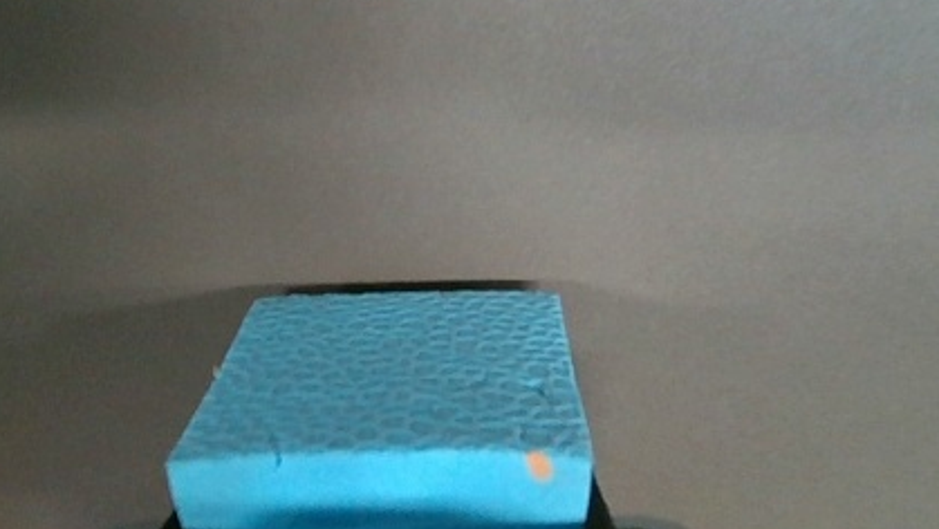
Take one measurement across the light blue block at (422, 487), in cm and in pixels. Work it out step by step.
Real span ≈ 5.6 cm
Edges: (171, 487), (590, 487)
Apparent span = 590 - 171 = 419 px
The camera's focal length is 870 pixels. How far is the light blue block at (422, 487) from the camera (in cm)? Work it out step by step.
Distance from the camera = focal length × real span / apparent span = 870 × 5.6 / 419 = 11.6 cm
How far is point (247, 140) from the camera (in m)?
0.170
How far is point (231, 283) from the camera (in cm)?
17.8
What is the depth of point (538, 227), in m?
0.175
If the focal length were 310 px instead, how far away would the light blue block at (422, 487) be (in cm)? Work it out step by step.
Distance from the camera = focal length × real span / apparent span = 310 × 5.6 / 419 = 4.1 cm
